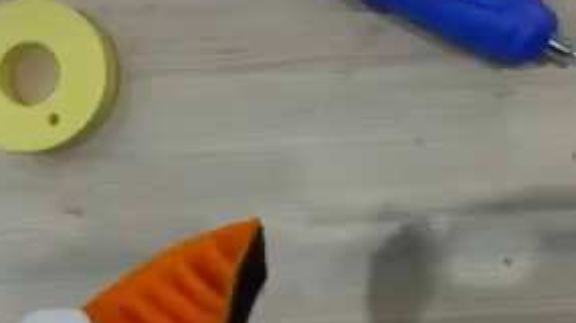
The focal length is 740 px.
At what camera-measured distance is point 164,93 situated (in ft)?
1.494

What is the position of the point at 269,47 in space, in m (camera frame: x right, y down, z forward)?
(-0.009, -0.067, 0.445)

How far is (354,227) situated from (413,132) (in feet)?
0.212

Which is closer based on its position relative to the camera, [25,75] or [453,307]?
[453,307]

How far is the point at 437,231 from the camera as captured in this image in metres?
0.414

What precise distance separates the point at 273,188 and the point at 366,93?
0.253ft

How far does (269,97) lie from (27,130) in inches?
5.42

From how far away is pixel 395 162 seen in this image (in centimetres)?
42.3

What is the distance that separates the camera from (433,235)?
41.5 centimetres

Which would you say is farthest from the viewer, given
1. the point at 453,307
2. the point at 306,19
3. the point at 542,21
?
the point at 306,19

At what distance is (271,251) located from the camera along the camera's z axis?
0.432 metres

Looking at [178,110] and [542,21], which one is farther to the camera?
[178,110]

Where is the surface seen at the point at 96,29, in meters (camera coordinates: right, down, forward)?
(-0.108, -0.076, 0.455)

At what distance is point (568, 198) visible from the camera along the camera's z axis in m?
0.400

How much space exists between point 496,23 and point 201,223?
0.666 feet

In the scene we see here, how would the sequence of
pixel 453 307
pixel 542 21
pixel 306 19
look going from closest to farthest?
pixel 542 21 < pixel 453 307 < pixel 306 19

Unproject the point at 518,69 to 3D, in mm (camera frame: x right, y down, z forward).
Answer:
(132, -54, 413)

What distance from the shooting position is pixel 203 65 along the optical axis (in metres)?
0.452

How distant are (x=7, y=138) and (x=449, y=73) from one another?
0.255 m

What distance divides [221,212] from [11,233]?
0.125 metres

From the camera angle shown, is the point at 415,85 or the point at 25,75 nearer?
the point at 415,85

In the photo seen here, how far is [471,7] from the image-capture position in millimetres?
383

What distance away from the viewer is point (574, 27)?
0.408 m
